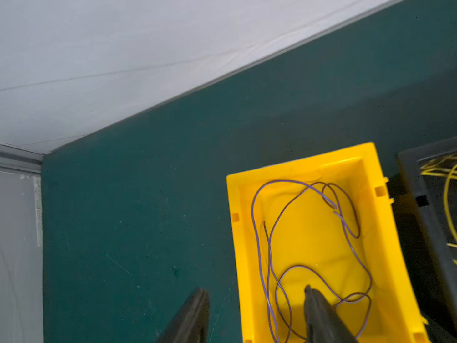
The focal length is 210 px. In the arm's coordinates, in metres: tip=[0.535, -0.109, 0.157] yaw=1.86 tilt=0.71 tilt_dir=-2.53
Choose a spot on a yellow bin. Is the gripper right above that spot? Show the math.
Yellow bin: pixel (308, 239)
Going straight down, the gripper lands at: (290, 258)
Error right in the image ≈ 0.020 m
Error up in the image ≈ 0.019 m
Image right, in the arm's axes = (cos(yaw), sin(yaw)) = (cos(1.86), sin(1.86)) = (-0.285, 0.958)
Image up, in the arm's axes = (-sin(yaw), cos(yaw)) = (-0.958, -0.285)
Move = error right · image right + error up · image up = 0.020 · (-0.285, 0.958) + 0.019 · (-0.958, -0.285) = (-0.024, 0.014) m
Target = tip + move = (0.535, -0.109) + (-0.024, 0.014) = (0.511, -0.095) m
Length of the move = √((-0.024)² + 0.014²) = 0.028 m
Lined up (within 0.02 m)? 0.028 ≥ 0.02, so no
